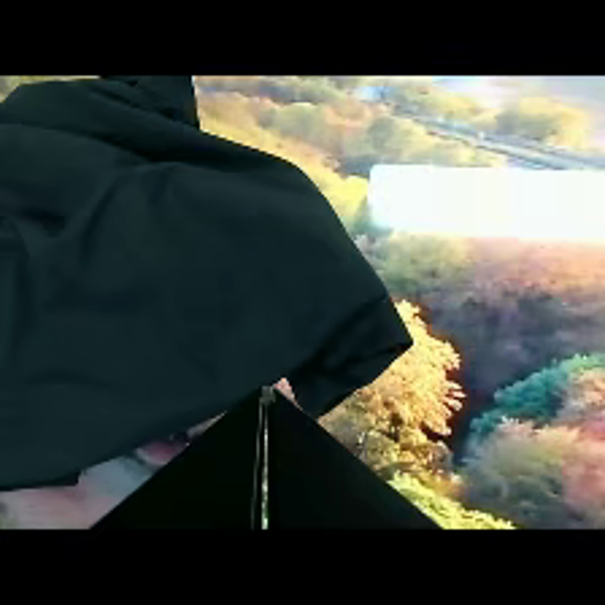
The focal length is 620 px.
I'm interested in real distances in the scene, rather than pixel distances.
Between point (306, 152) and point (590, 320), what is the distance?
0.214 meters

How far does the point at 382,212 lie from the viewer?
0.414 meters

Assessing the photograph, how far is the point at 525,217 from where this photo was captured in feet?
1.271

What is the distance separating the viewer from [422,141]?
41.4 centimetres

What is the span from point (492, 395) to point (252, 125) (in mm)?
252

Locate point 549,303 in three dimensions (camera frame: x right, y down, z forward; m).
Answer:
(0.173, -0.020, 0.375)

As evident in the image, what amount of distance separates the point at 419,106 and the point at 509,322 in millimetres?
158

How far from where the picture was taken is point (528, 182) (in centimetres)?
39.1

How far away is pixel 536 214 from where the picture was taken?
1.266 feet

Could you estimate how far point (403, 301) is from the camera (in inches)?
15.73

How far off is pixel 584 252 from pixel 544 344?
0.201ft

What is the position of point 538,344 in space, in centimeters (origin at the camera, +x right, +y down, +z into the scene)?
(16.6, 0.5, 37.2)

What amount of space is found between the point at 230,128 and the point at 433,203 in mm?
160

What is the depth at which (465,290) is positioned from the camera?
1.277 feet

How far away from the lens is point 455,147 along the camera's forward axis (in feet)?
1.336

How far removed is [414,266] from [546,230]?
0.267ft

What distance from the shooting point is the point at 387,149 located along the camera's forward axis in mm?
419

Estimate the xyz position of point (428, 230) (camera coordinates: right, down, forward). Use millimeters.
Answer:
(108, -68, 402)
